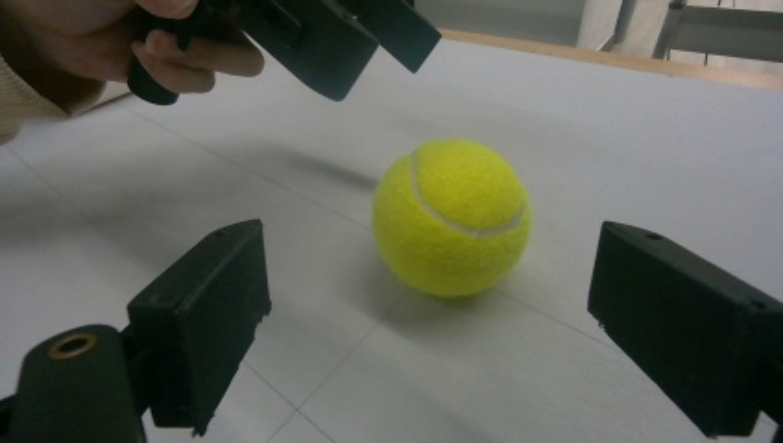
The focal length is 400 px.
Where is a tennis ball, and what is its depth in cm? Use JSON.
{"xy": [453, 216], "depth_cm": 14.3}
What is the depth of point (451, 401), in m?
0.146
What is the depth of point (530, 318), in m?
0.170
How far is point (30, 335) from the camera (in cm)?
18.0
